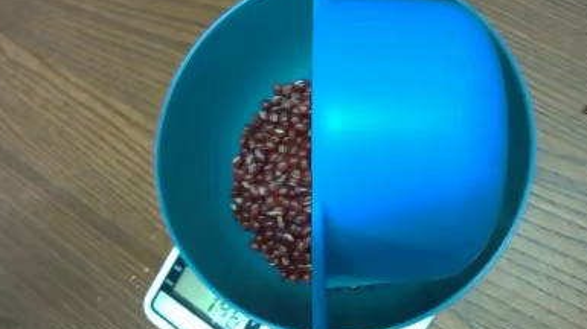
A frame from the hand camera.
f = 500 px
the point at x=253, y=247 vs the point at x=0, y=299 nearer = the point at x=253, y=247
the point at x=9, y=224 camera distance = 14.5 in
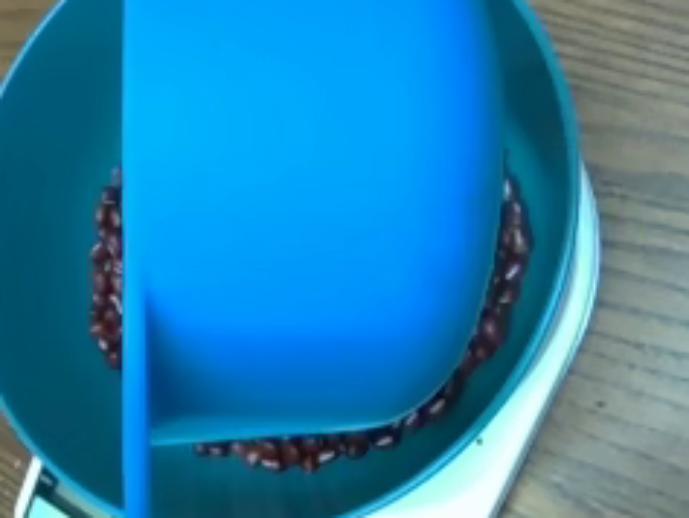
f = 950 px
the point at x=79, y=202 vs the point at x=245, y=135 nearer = the point at x=245, y=135
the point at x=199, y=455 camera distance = 11.0 in
